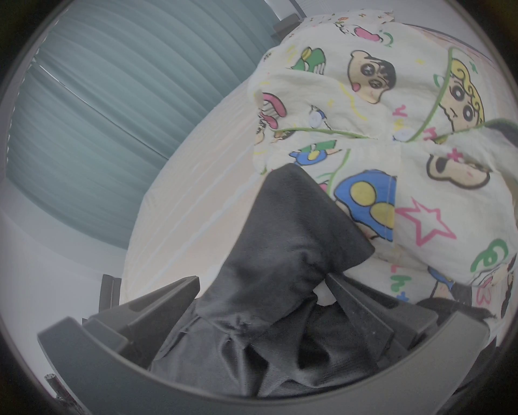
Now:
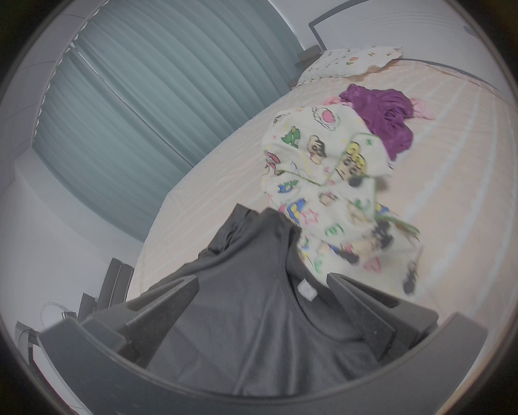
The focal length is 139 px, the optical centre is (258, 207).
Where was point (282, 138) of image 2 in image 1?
[289, 68]
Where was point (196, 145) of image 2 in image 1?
[171, 137]
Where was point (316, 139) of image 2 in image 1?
[367, 56]
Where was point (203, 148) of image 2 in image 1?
[178, 139]
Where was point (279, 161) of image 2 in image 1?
[285, 112]
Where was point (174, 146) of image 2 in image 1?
[146, 141]
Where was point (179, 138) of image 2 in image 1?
[150, 131]
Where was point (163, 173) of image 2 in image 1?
[139, 173]
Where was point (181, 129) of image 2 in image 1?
[151, 121]
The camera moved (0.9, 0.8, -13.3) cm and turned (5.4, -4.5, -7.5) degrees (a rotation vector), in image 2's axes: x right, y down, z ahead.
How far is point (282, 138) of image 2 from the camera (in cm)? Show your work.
Match in image 1: (289, 68)
Lens distortion: too large to triangulate
Depth by eye ≈ 24.0 cm
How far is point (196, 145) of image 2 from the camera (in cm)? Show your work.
Match in image 1: (171, 137)
Lens distortion: too large to triangulate
Depth by eye ≈ 130.4 cm
